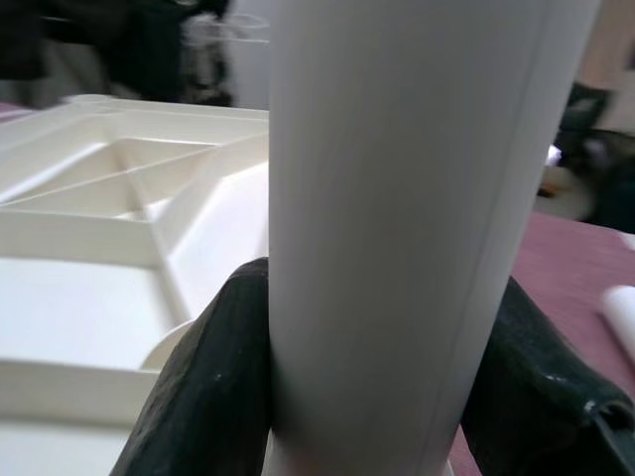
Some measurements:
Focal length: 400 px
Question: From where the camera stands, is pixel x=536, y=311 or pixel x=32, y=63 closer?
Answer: Pixel x=536, y=311

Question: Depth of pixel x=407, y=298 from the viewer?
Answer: 5.3 cm

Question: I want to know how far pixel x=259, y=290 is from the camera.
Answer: 6.9 cm

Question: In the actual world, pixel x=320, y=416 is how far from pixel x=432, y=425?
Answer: 1.8 cm

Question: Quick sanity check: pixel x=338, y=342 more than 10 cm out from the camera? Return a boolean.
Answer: False

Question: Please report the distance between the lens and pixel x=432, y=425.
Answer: 6.3 cm

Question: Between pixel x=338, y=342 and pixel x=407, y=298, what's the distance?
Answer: 1.2 cm

